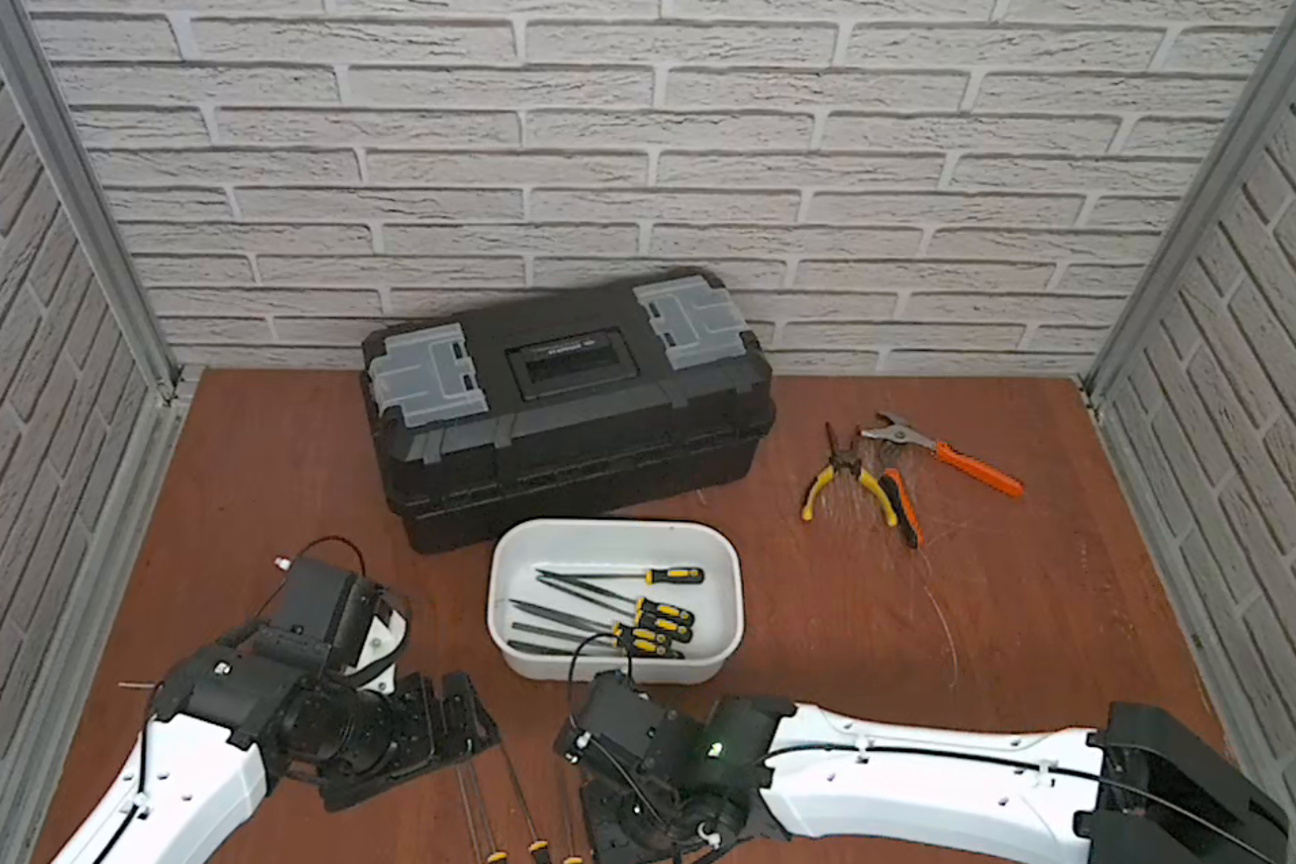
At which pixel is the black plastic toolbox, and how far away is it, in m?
(577, 403), 0.970 m
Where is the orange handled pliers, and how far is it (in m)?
(891, 433), 1.168 m
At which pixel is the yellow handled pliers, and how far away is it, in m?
(847, 459), 1.147 m
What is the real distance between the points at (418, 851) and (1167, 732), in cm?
61.7
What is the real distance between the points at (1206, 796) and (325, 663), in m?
0.483
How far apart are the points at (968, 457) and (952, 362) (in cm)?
18.1
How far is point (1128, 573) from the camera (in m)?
1.059
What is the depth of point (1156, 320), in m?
1.159
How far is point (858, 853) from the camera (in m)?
0.869
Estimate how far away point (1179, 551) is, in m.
1.123
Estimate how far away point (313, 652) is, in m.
0.617
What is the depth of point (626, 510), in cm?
110.5
